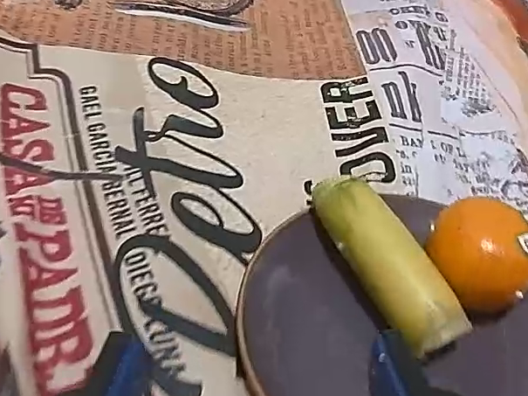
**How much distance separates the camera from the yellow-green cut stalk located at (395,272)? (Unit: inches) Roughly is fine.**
11

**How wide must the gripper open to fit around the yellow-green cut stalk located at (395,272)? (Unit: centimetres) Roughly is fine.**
4

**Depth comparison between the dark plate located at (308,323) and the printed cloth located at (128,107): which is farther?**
printed cloth

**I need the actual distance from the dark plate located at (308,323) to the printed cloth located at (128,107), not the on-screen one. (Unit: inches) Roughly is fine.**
8

